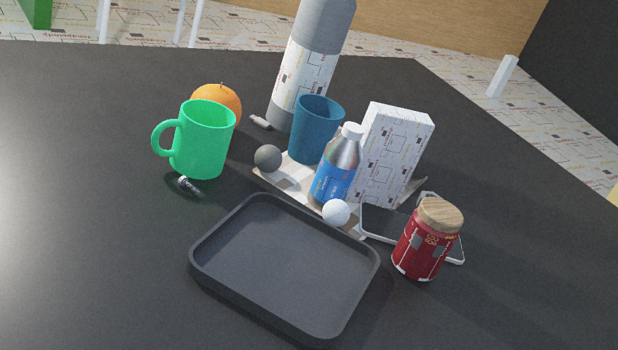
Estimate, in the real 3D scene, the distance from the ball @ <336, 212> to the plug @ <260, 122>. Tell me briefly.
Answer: About 27.1 cm apart.
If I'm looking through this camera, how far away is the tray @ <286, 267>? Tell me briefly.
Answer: 71.8 cm, roughly.
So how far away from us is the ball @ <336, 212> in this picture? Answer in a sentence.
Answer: I'd say 79.9 cm.
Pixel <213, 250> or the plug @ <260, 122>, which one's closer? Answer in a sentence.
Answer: Pixel <213, 250> is the nearer one.
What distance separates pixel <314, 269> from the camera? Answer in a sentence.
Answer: It's roughly 73.2 cm from the lens.
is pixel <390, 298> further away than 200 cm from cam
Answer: nope
